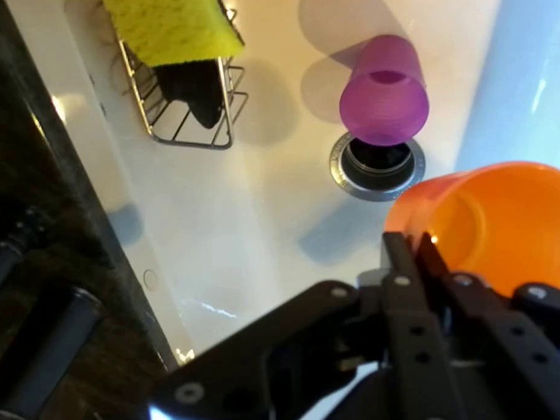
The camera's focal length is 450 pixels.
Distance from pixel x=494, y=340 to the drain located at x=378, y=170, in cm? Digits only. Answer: 46.7
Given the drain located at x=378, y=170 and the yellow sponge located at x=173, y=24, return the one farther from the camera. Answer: drain
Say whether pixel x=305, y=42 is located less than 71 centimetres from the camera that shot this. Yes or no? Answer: yes
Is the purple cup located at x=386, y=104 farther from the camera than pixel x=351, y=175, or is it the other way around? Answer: pixel x=351, y=175
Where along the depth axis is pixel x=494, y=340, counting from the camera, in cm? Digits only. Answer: 9.1
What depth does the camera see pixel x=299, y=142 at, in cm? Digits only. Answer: 53.7
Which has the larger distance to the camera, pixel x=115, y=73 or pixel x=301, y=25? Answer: pixel x=301, y=25
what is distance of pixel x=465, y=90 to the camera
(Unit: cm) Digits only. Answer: 44.2
